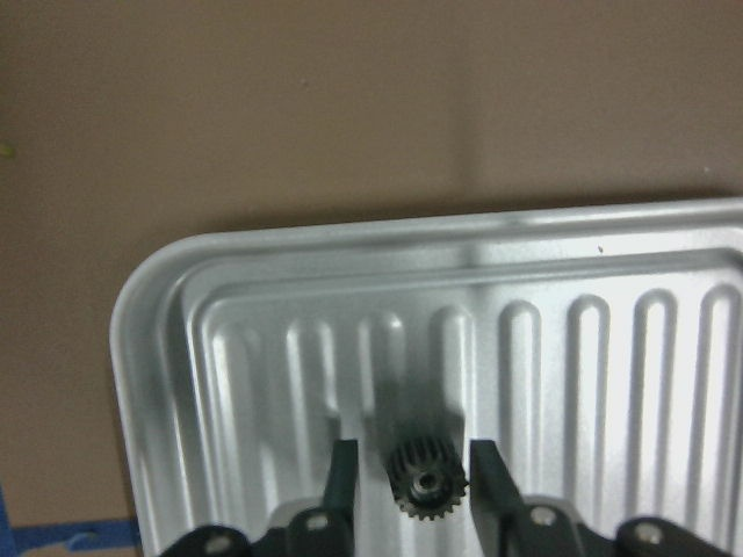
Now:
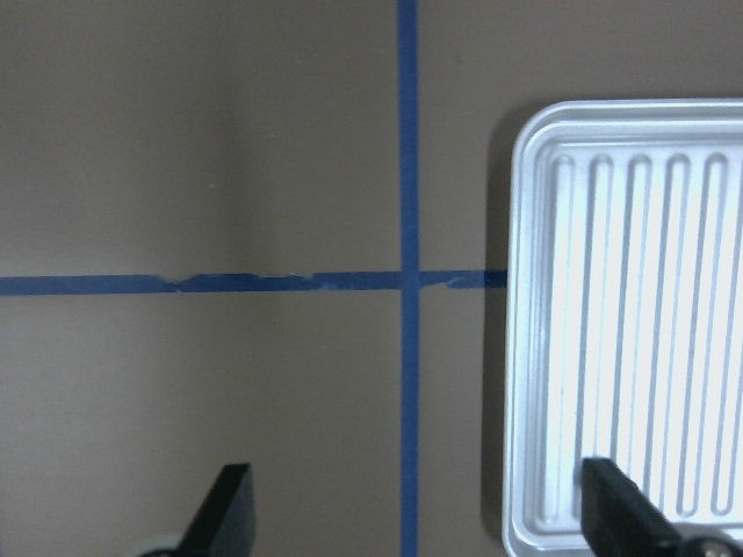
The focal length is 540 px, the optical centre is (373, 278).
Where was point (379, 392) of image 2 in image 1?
out of view
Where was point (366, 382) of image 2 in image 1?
out of view
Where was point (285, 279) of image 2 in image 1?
out of view
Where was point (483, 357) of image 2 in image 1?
out of view
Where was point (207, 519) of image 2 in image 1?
on the gripper
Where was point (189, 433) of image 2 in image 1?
out of view
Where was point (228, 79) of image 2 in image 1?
out of view
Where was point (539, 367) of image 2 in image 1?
out of view
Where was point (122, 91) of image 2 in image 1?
out of view
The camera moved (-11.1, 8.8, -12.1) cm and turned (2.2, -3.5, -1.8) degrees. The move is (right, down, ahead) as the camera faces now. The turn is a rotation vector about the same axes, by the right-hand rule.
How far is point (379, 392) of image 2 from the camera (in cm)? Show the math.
Same point in image 1: out of view, so can't triangulate
Depth by eye ~ 29.5 cm
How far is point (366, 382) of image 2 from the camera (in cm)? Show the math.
Same point in image 1: out of view, so can't triangulate
Depth by eye ~ 29.4 cm
